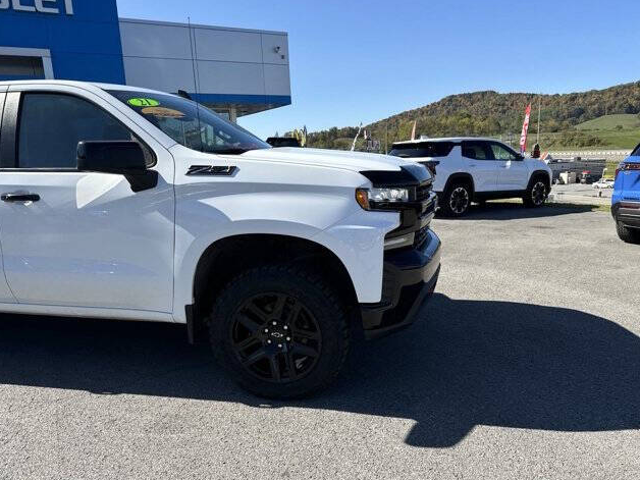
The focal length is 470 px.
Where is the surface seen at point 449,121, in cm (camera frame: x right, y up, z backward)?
(1842, 1674, -6675)

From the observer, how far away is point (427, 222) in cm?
312

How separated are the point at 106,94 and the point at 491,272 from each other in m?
4.68

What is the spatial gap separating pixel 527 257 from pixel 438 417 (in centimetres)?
460

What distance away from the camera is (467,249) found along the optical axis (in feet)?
24.1

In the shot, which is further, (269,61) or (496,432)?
(269,61)

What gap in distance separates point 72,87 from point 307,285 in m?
2.00

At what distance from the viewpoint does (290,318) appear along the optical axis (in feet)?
9.15

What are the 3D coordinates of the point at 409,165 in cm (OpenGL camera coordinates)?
(56, 47, -298)

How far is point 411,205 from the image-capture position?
274 centimetres

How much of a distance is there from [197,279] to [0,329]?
2549 mm

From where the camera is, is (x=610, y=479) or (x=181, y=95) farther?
(x=181, y=95)

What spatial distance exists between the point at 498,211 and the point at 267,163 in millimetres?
10598

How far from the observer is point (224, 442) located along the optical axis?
2513 millimetres

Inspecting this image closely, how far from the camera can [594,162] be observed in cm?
2516

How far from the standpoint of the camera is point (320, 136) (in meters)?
46.4

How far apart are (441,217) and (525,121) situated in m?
11.3

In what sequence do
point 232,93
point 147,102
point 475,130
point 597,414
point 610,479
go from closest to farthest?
1. point 610,479
2. point 597,414
3. point 147,102
4. point 232,93
5. point 475,130

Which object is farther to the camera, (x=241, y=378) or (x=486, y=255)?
(x=486, y=255)

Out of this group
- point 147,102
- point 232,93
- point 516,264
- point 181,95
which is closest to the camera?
point 147,102

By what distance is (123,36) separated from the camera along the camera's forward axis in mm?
15952

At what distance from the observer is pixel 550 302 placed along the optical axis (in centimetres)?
468

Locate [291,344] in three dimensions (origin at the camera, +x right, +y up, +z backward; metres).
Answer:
(-0.17, -0.63, -2.84)
